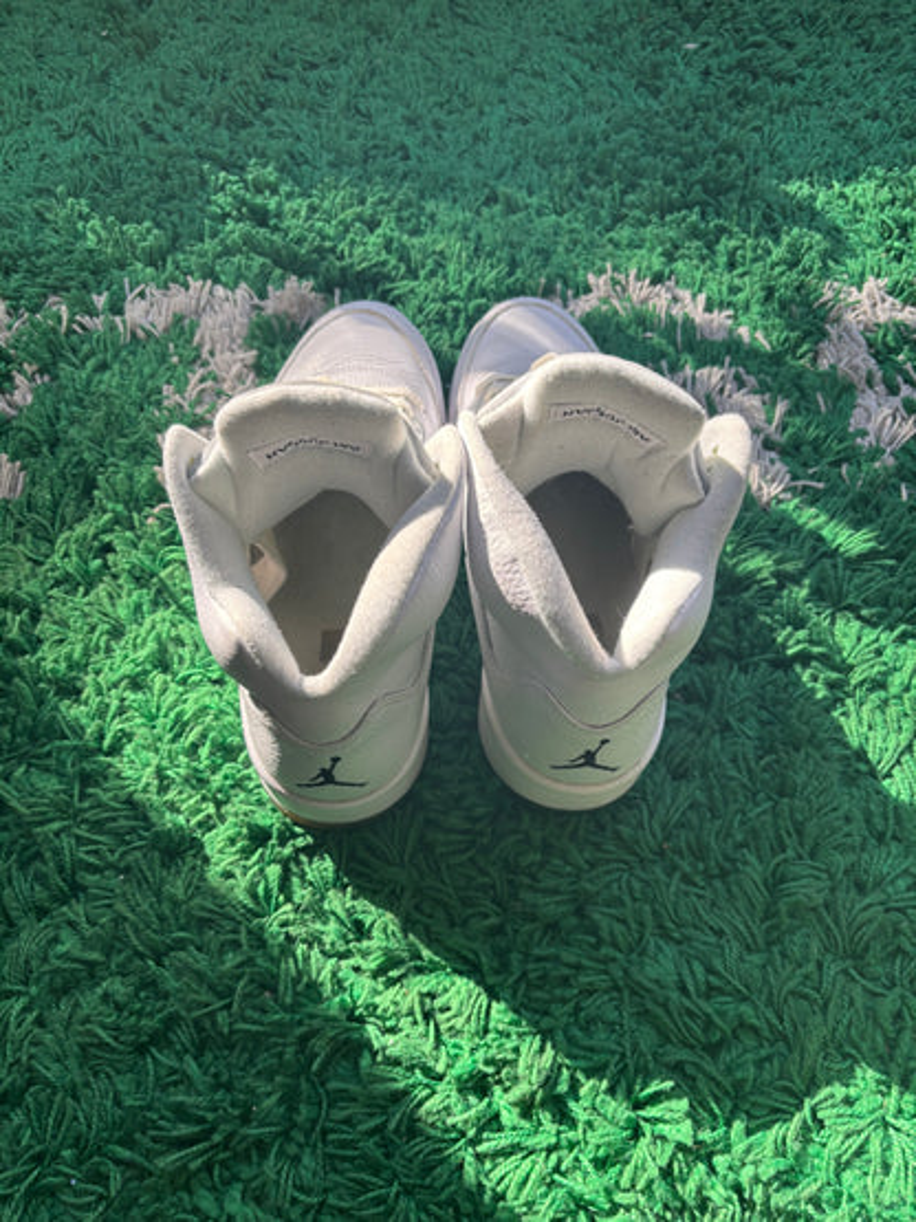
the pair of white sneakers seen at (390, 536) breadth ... 243 millimeters
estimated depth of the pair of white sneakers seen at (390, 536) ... 516 millimeters
